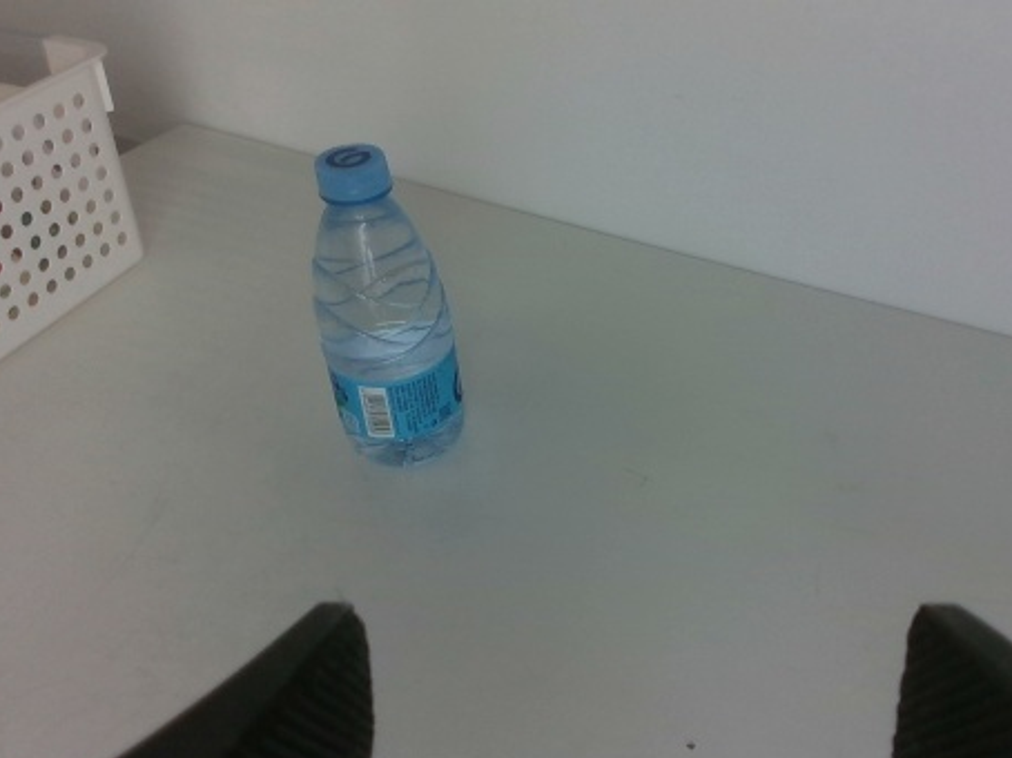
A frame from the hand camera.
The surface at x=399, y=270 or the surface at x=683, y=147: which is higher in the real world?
surface at x=399, y=270
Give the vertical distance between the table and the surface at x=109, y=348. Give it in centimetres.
0.0
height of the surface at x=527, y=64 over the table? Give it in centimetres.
11.9
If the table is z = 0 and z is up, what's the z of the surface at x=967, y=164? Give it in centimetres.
10.7
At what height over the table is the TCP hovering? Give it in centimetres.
26.2
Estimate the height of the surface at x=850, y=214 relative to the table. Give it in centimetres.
6.0
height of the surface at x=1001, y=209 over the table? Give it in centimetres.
8.4
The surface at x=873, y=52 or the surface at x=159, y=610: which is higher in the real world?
surface at x=873, y=52
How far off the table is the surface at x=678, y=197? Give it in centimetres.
4.6
